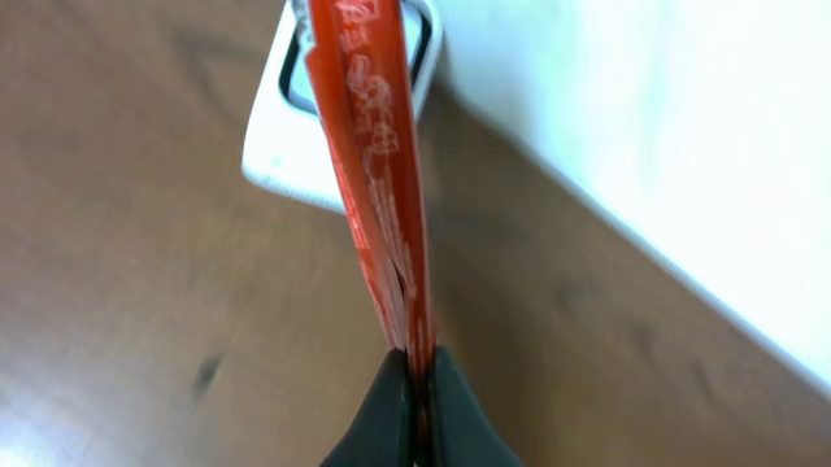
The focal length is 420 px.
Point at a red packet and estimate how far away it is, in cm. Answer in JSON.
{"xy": [356, 62], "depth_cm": 7.9}
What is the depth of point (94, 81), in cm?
25.2
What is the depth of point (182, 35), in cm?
27.8
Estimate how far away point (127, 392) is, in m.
0.23
